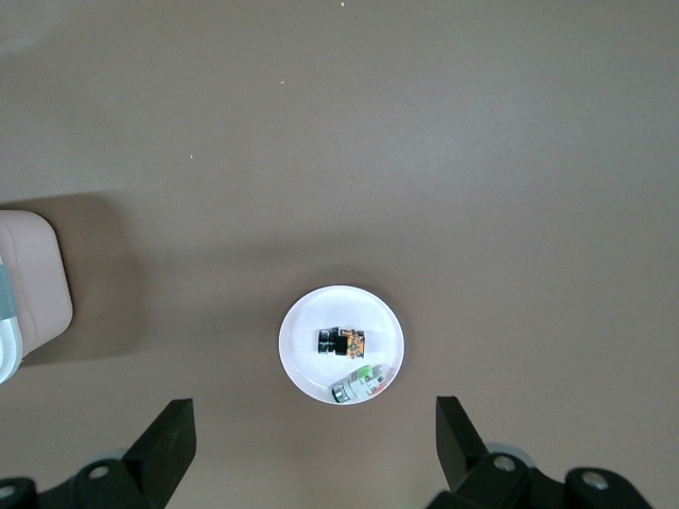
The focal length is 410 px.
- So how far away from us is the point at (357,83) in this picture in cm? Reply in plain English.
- Roughly 55.8 cm from the viewpoint.
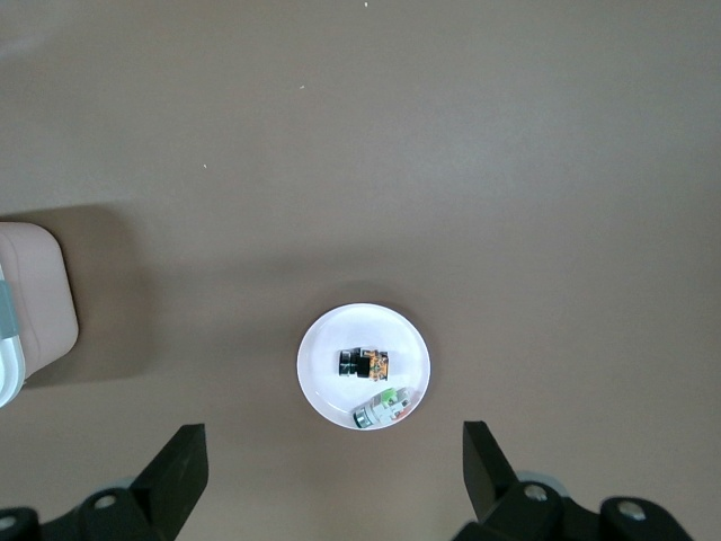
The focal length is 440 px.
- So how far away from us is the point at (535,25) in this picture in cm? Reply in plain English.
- Roughly 53.3 cm from the viewpoint.
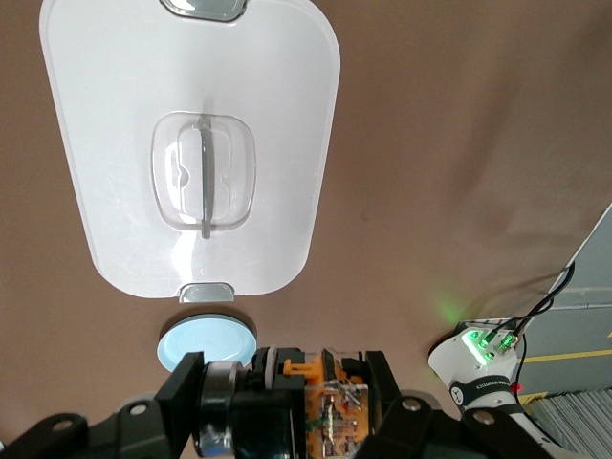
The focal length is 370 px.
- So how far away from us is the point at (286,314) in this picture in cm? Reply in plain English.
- Roughly 73.1 cm from the viewpoint.
